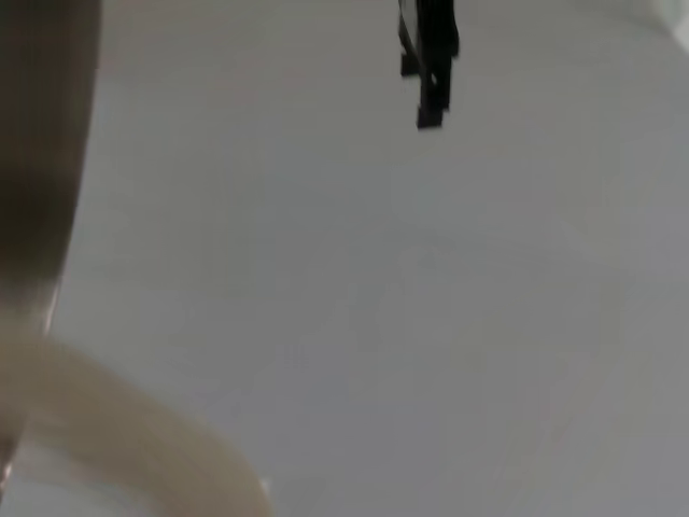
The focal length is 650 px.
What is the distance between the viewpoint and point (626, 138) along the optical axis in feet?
1.364

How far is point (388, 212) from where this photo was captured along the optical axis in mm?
360

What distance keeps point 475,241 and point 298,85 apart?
0.133m

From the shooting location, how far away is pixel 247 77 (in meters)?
0.359

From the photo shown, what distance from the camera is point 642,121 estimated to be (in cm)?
42.3

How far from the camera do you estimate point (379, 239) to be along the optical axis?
35.5 centimetres

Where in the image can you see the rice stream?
(118, 441)

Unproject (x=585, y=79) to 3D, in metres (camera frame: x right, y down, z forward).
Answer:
(0.149, -0.116, 0.421)

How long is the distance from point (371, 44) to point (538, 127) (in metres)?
0.114

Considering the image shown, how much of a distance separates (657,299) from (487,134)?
141 mm

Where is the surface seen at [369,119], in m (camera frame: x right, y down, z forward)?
(0.010, -0.081, 0.373)

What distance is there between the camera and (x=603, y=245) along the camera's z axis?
39.1 cm

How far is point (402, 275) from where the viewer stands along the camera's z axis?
13.88 inches

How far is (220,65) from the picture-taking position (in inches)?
14.05

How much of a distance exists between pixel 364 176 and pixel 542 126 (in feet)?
0.400
